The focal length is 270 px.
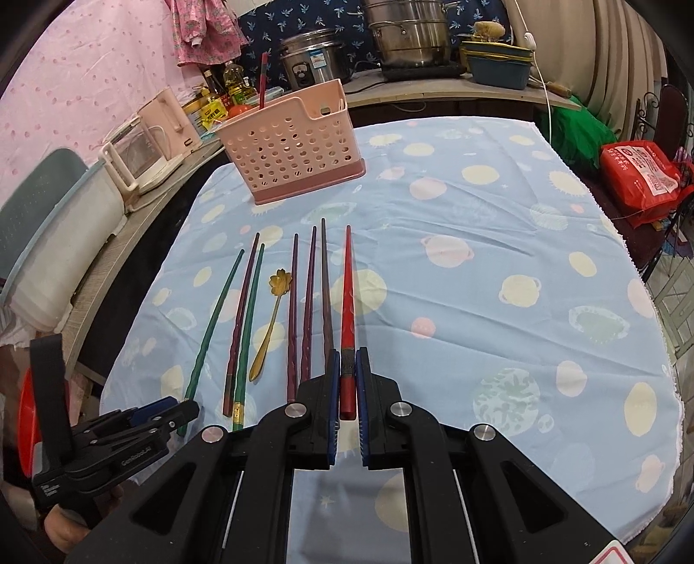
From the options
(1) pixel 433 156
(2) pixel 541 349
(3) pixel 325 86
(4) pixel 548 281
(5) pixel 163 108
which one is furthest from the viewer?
(5) pixel 163 108

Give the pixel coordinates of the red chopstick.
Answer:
(347, 295)

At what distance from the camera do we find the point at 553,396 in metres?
0.141

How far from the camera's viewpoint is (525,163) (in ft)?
0.989

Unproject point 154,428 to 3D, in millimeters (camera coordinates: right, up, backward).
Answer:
(-137, -97, -134)

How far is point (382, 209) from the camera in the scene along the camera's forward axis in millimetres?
306

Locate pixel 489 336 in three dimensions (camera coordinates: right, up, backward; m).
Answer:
(0.108, -0.035, -0.185)

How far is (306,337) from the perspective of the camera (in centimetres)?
22.5

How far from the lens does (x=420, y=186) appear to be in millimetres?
316

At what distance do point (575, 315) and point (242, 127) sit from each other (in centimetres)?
43.5

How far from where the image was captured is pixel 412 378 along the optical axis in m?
0.185

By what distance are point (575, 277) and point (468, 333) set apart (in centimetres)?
13.0

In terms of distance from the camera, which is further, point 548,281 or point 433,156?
point 433,156

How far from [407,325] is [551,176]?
0.312 metres

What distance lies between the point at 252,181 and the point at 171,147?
0.520 meters

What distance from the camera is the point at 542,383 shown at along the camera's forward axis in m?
0.150

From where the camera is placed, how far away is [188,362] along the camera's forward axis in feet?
0.818

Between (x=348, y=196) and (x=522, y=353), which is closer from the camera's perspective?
(x=522, y=353)
